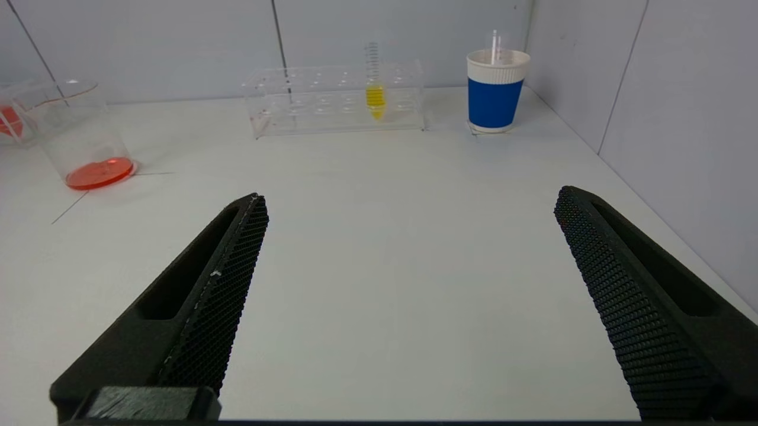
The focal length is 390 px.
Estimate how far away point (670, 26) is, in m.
0.334
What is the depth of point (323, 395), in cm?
23.1
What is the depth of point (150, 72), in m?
0.649
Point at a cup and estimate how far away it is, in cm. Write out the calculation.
Location: (495, 78)
Opposite edges: (468, 91), (520, 91)
Apparent size = 520 - 468 = 52 px
Actual size ≈ 6.2 cm
Distance from the camera = focal length · actual size / apparent size = 390 · 6.2 / 52 = 46.5 cm
